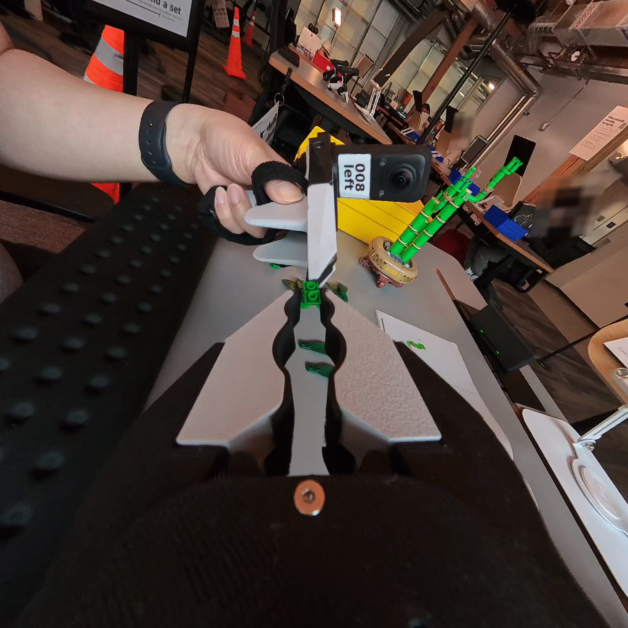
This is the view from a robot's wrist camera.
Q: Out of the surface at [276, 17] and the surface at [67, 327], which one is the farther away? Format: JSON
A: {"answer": "surface at [276, 17]"}
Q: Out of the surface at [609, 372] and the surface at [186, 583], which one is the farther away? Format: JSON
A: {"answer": "surface at [609, 372]"}
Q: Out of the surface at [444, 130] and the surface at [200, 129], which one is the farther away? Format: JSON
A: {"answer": "surface at [444, 130]"}
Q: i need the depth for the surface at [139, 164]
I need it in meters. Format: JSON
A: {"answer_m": 0.251}
